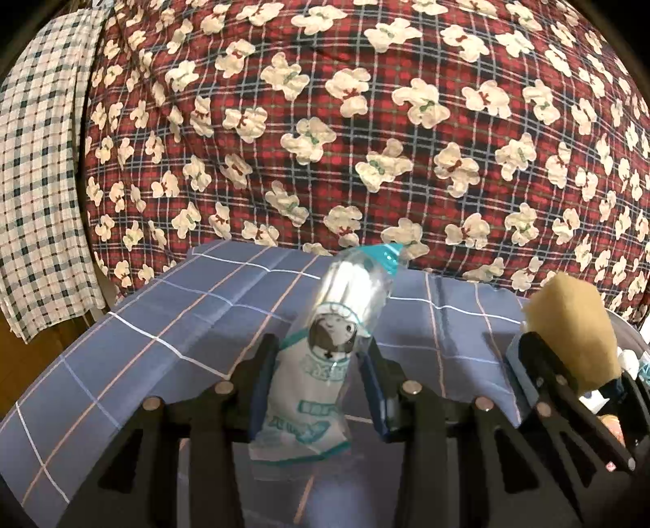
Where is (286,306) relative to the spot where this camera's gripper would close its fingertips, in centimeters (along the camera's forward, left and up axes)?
(14.9, 3.6, 0.3)

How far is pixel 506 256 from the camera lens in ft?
1.05

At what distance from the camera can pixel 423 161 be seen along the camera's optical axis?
28.4cm

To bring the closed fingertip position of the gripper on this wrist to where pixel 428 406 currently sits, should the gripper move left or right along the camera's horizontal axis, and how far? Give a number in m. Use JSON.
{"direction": "right", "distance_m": 0.035}

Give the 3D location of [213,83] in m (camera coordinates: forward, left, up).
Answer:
(0.281, 0.168, 0.313)

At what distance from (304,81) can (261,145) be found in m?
0.12

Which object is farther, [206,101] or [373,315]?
[206,101]

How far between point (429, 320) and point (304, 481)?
22.1 centimetres

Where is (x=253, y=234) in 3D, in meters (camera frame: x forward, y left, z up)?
(0.442, 0.119, 0.081)

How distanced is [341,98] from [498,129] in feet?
0.73

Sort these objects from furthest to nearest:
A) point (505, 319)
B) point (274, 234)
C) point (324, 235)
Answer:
1. point (274, 234)
2. point (324, 235)
3. point (505, 319)

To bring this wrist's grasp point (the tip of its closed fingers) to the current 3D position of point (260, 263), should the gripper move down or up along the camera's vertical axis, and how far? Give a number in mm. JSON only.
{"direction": "up", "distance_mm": 57}

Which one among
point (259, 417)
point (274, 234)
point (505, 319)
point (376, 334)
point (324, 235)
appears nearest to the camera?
point (259, 417)

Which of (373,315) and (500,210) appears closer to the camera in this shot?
(373,315)

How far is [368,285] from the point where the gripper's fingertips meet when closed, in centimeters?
4.9

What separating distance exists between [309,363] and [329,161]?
0.30 metres

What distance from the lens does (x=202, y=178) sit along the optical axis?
0.41 meters

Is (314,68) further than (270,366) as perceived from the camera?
Yes

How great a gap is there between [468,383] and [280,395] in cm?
19.4

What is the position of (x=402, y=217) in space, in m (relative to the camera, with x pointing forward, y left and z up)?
(0.336, -0.121, 0.086)

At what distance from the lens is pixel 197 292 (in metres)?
0.28

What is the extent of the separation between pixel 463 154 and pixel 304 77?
0.24m

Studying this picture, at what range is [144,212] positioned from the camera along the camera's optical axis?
0.46 meters

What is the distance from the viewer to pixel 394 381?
80 mm

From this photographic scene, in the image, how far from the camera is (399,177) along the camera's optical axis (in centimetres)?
30.6

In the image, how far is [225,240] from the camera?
1.460ft

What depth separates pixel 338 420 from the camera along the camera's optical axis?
0.08 m
